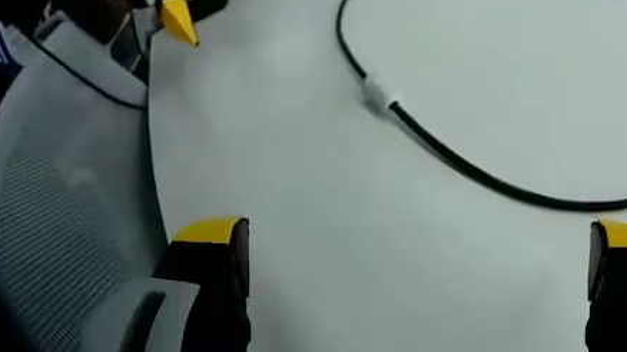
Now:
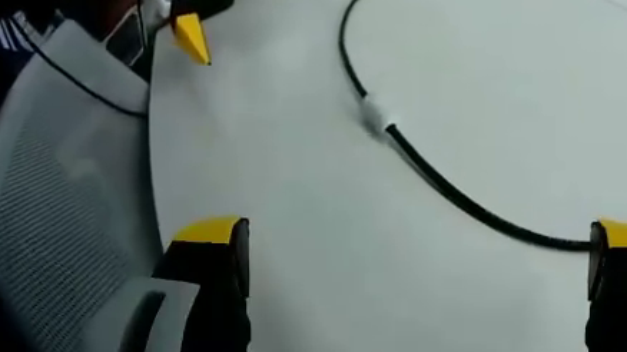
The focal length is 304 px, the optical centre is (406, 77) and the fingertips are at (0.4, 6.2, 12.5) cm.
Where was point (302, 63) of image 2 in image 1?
[300, 55]
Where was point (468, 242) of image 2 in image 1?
[474, 224]
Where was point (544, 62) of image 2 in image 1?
[537, 42]
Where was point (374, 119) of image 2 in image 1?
[376, 97]
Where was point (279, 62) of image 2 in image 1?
[276, 57]
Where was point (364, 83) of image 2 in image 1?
[364, 66]
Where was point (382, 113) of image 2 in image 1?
[385, 91]
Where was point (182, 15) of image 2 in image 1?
out of view
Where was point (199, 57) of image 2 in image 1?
[187, 37]
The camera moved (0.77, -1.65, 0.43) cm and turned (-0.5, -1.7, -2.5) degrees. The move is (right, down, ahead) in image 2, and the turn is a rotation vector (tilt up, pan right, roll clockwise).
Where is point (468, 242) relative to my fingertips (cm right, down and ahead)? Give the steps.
Same point in image 1: (474, 224)
Lens distortion: too large to triangulate
Depth ≈ 15.6 cm
Right of the camera ≈ 3.6 cm
Down from the camera ≈ 9.6 cm
Offset = (right, down, depth) - fingertips = (3.6, 9.6, 15.6) - (0.4, 6.2, 12.5) = (3.2, 3.4, 3.1) cm
Between the fingers? no
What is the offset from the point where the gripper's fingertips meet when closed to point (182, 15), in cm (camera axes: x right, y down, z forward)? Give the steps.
Same point in image 1: out of view, so can't triangulate
Depth ≈ 20.7 cm
Right of the camera ≈ -19.4 cm
Down from the camera ≈ -5.4 cm
Offset = (right, down, depth) - fingertips = (-19.4, -5.4, 20.7) - (0.4, 6.2, 12.5) = (-19.8, -11.6, 8.2) cm
Between the fingers? no
